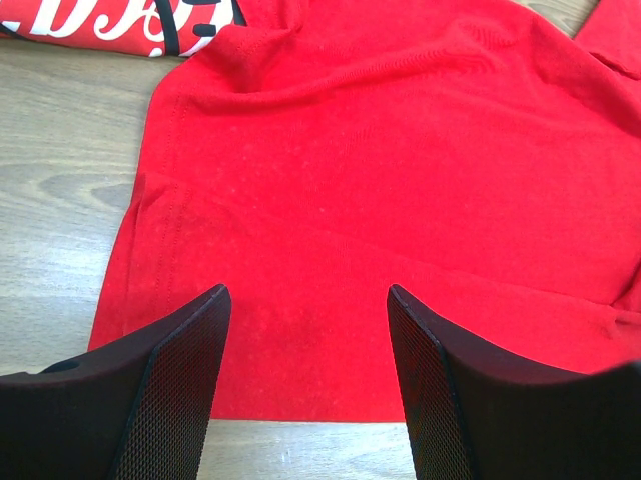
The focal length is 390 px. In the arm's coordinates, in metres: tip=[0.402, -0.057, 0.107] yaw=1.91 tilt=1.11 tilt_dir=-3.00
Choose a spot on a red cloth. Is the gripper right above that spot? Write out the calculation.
Red cloth: at (442, 149)
Spot straight below the gripper: (256, 304)
Offset right in the picture ≈ 0.137 m
Offset up in the picture ≈ 0.117 m
Picture right, in the arm's axes = (cos(yaw), sin(yaw)) = (cos(1.91), sin(1.91)) = (-0.333, 0.943)
Picture up, in the arm's axes = (-sin(yaw), cos(yaw)) = (-0.943, -0.333)
Move = offset right * picture right + offset up * picture up = 0.137 * (-0.333, 0.943) + 0.117 * (-0.943, -0.333) = (-0.156, 0.090) m
Goal = tip + move = (0.402, -0.057) + (-0.156, 0.090) = (0.246, 0.033) m
Length of the move = sqrt((-0.156)^2 + 0.090^2) = 0.180 m
Lined up (within 0.02 m)? 0.180 >= 0.02, so no
